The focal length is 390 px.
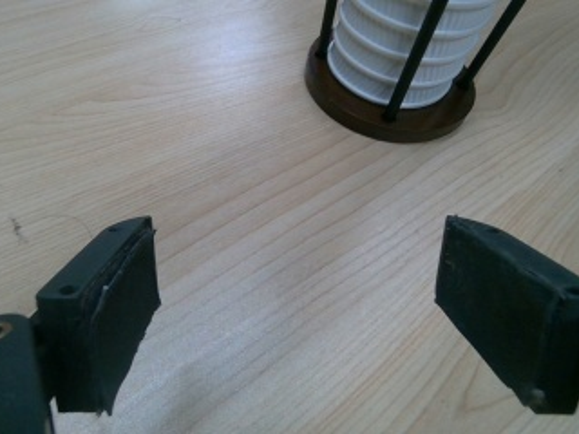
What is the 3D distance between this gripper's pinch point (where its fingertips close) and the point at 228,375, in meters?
0.069

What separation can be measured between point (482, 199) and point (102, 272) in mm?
205

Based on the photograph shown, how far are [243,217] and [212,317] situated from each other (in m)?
0.051

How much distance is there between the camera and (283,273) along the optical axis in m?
0.177

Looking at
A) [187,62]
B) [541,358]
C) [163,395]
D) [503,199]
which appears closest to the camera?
[541,358]

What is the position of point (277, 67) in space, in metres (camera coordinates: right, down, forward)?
(-0.008, -0.098, 0.258)

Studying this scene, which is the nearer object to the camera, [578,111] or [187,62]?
[187,62]

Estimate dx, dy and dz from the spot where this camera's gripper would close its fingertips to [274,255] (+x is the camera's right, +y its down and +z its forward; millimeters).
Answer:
(-7, 11, 68)

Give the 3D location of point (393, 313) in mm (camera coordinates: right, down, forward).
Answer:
(45, 42, 175)

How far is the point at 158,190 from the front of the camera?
191mm

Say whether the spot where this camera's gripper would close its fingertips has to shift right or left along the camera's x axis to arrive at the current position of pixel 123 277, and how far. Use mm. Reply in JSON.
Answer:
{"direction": "left", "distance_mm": 33}

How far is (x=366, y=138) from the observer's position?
0.234m

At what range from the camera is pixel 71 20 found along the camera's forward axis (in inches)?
10.06

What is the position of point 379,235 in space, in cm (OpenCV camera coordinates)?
(4.3, 0.9, 19.7)

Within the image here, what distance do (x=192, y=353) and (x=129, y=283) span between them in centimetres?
8.3

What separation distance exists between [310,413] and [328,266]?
0.063m

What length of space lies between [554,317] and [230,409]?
0.373 feet

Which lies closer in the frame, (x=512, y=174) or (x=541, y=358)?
(x=541, y=358)

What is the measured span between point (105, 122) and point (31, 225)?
72 millimetres

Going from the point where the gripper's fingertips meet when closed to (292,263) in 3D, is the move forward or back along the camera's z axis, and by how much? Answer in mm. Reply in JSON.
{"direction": "forward", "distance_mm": 67}

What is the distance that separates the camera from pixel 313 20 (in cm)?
29.5

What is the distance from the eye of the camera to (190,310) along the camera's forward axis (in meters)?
0.161

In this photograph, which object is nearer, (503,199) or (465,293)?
(465,293)

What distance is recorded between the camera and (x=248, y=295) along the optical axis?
0.555ft

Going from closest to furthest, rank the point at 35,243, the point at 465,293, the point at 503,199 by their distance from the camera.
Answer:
1. the point at 465,293
2. the point at 35,243
3. the point at 503,199

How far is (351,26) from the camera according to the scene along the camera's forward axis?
214 mm

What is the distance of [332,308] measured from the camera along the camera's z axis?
0.565 ft
